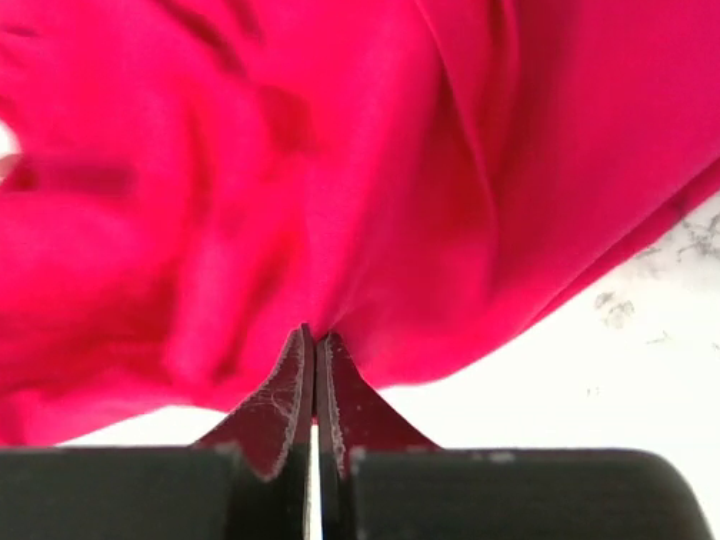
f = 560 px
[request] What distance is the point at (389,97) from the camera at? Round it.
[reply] about 7 inches
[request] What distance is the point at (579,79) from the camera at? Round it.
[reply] about 7 inches
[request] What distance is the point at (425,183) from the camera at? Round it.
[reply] about 8 inches
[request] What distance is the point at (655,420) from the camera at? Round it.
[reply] about 8 inches
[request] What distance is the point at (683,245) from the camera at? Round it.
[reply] about 7 inches
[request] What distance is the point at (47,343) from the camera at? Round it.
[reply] about 11 inches
